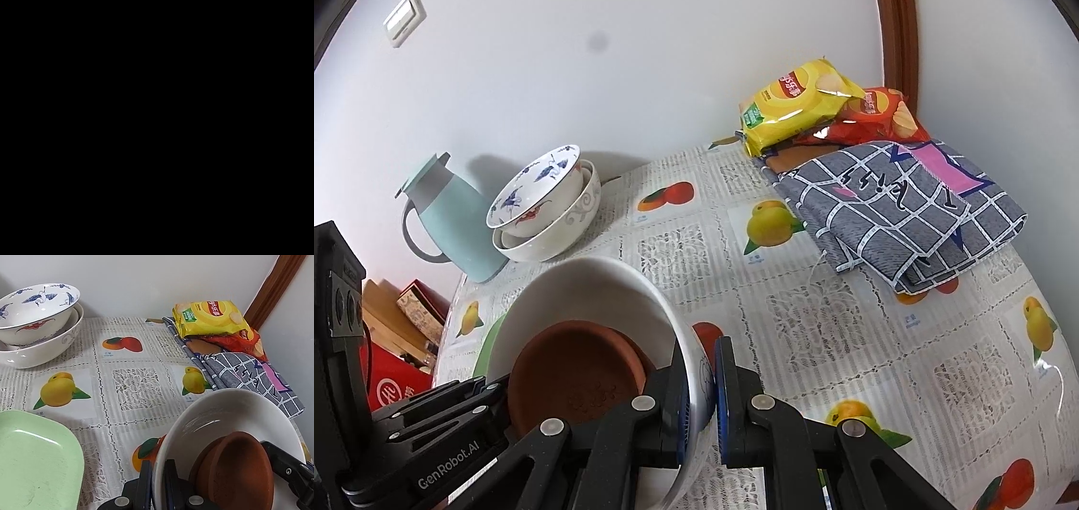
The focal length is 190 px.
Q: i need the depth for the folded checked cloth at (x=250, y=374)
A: 37.7 cm
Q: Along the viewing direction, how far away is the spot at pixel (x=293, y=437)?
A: 11.0 cm
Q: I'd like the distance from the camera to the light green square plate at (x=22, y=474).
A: 15.1 cm
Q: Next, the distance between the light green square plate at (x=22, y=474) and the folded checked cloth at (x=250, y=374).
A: 44.5 cm
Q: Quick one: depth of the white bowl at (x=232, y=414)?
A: 12.6 cm
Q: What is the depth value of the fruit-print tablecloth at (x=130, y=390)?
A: 29.4 cm
